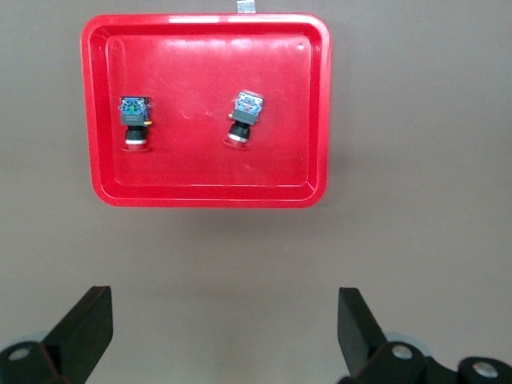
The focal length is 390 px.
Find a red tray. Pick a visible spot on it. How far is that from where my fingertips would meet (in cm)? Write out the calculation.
Where the fingertips would meet: pixel (226, 295), depth ≈ 16.4 cm
Red tray: pixel (191, 62), depth ≈ 53.2 cm
Forward = object depth − fingertip depth = 53.2 − 16.4 = 36.8 cm
Right of the fingertips ≈ -7.1 cm
Down from the fingertips ≈ -18.4 cm
Total distance = √(forward² + right² + down²) = √(36.8² + (-7.1)² + (-18.4)²) = 41.8 cm
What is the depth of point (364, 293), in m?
0.593
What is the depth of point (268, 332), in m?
0.609
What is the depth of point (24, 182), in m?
0.571
